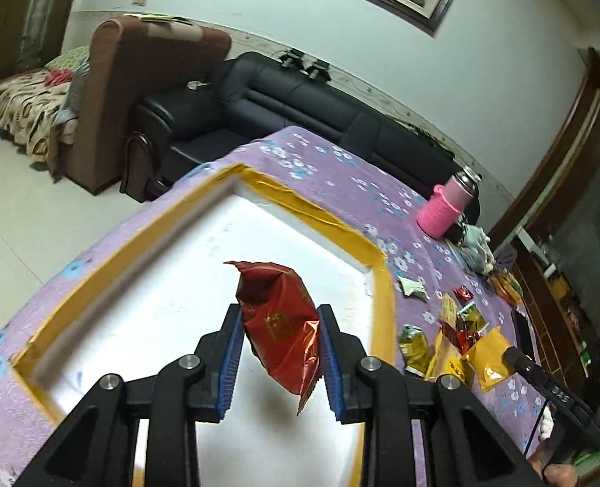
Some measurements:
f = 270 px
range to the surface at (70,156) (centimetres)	95.9
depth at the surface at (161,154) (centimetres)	106.5
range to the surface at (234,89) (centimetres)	132.7
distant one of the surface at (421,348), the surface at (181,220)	surface at (421,348)
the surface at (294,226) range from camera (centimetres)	33.6
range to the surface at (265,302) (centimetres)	11.0
